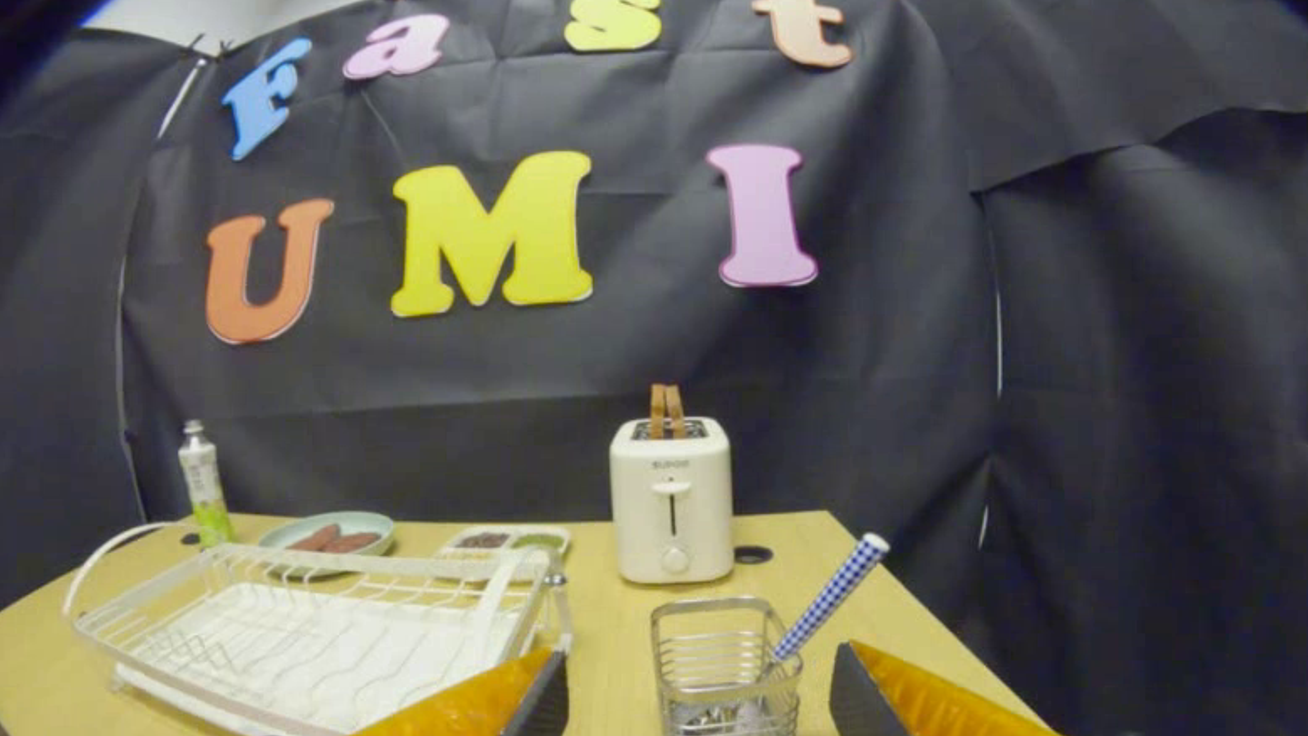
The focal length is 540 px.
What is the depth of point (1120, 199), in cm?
49.5
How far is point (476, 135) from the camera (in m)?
0.732
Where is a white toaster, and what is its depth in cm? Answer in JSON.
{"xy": [670, 499], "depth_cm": 52.0}
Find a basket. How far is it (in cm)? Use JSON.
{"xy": [722, 693], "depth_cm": 23.4}
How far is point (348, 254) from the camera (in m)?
0.733
